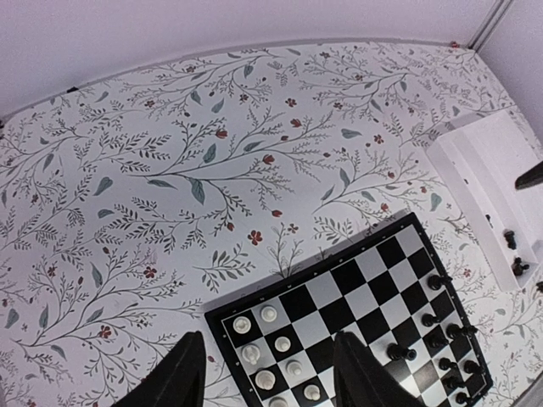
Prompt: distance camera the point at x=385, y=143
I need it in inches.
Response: The point at x=385, y=143 sits about 15.9 inches away.

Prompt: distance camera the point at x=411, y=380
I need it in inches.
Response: The point at x=411, y=380 sits about 10.2 inches away.

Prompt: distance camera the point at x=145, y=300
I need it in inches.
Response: The point at x=145, y=300 sits about 11.3 inches away.

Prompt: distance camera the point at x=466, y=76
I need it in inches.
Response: The point at x=466, y=76 sits about 20.3 inches away.

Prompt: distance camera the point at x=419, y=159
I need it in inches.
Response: The point at x=419, y=159 sits about 15.7 inches away.

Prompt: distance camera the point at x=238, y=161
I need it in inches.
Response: The point at x=238, y=161 sits about 14.4 inches away.

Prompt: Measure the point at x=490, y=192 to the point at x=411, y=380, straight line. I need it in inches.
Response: 12.7 inches or so.

